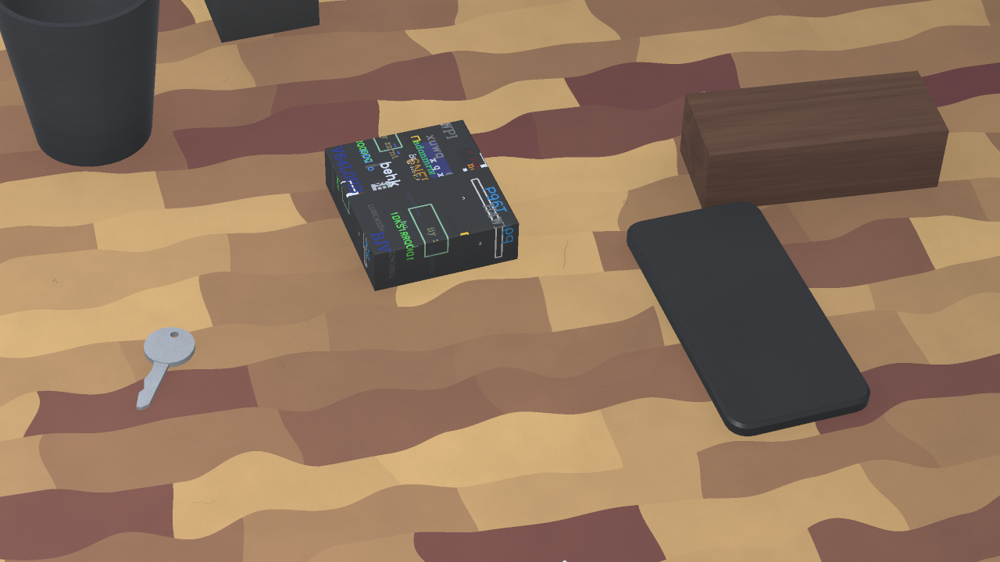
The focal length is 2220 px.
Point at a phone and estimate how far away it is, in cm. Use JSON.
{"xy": [747, 319], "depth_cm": 106.1}
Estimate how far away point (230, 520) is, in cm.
97.4
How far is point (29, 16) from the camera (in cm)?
113.9
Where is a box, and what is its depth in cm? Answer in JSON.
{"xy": [420, 204], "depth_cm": 109.0}
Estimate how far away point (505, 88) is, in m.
1.200
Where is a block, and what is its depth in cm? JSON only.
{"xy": [812, 140], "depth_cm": 111.4}
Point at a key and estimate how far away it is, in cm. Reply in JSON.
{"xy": [164, 358], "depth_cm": 104.1}
